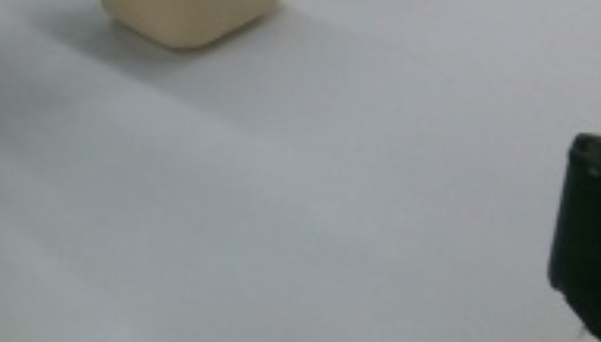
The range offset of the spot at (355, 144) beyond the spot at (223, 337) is three inches.
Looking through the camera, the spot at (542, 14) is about fourteen inches away.
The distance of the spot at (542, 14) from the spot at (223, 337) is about nine inches.
